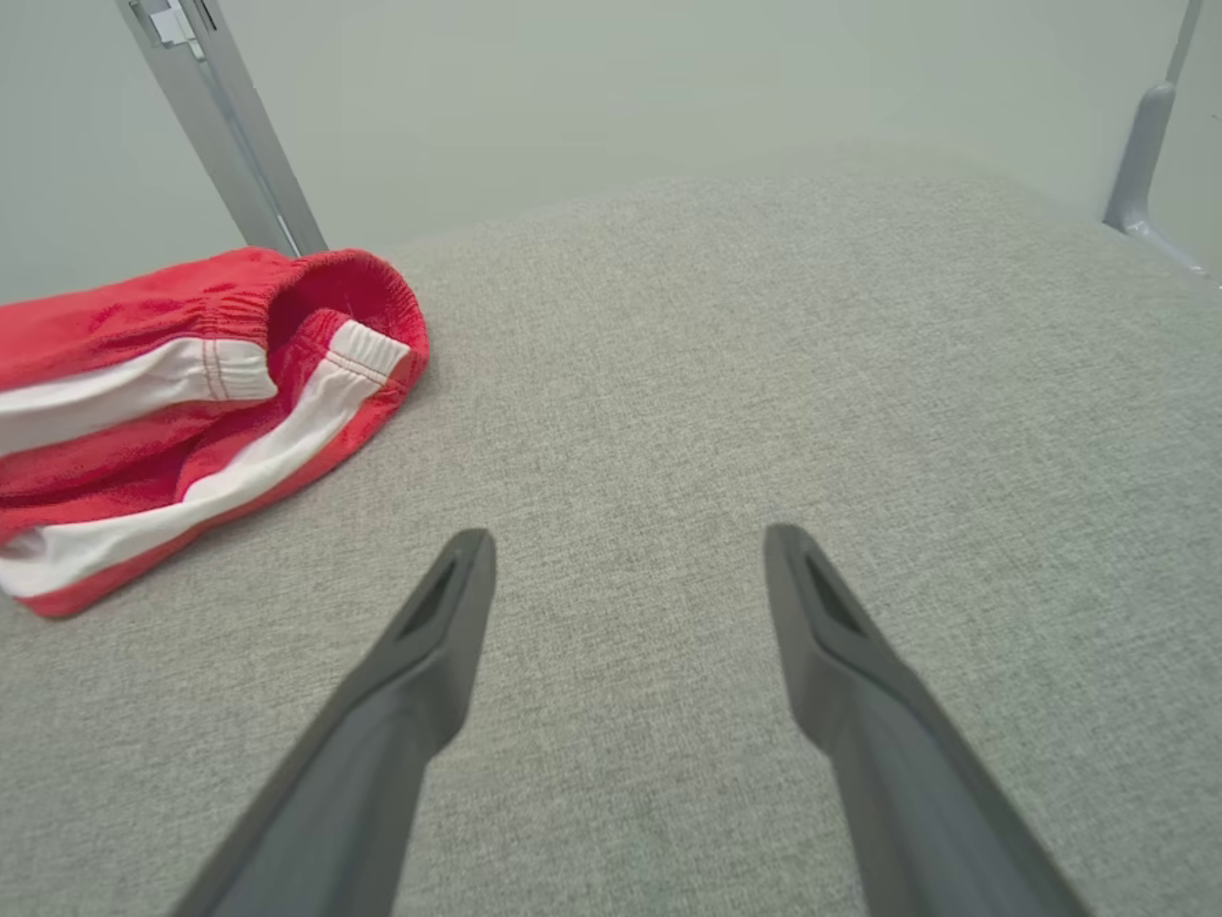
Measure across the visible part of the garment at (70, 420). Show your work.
Actual size ≈ 10.0 cm
Edges: (50, 298), (100, 595)
Size in the image = √((100 - 50)² + (595 - 298)²) = 301 px
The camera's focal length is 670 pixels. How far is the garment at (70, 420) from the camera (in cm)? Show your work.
Depth = focal length × actual size / size in the image = 670 × 10.0 / 301 = 22.3 cm
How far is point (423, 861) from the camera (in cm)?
15.6
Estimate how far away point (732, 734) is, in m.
0.17
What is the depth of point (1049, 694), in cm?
16.2
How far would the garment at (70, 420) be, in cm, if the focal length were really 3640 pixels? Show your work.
Depth = focal length × actual size / size in the image = 3640 × 10.0 / 301 = 120.9 cm
